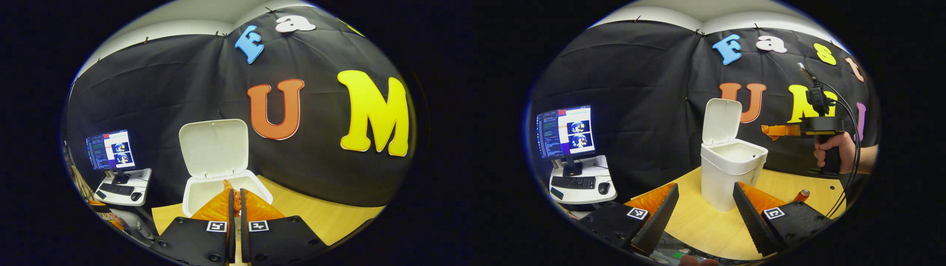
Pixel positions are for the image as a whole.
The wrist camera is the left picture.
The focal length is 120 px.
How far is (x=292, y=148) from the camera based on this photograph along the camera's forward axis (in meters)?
0.455

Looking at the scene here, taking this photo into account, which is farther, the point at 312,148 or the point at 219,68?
the point at 219,68

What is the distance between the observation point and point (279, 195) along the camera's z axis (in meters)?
0.534

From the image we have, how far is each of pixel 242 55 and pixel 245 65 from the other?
120 mm

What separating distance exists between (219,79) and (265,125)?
607 millimetres

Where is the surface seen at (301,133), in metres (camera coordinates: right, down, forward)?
(0.255, -0.011, 0.411)

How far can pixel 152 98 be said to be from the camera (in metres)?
0.773

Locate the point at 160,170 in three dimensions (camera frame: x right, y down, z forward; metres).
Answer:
(-0.706, 0.356, 0.877)

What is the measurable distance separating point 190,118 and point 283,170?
710 millimetres

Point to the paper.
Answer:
[225,183]

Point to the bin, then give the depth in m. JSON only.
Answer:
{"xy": [192, 192], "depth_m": 0.296}

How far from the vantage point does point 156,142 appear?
2.789 feet

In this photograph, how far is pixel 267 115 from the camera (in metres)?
0.541

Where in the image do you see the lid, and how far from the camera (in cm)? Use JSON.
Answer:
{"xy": [214, 147], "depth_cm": 32.4}

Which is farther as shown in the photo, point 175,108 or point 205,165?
point 175,108

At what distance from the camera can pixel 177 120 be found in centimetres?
80.2

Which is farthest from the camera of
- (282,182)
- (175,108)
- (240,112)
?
(175,108)

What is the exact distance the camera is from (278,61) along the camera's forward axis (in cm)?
41.0

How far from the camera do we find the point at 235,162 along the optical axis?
1.163 feet

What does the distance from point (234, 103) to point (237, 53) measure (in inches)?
17.01
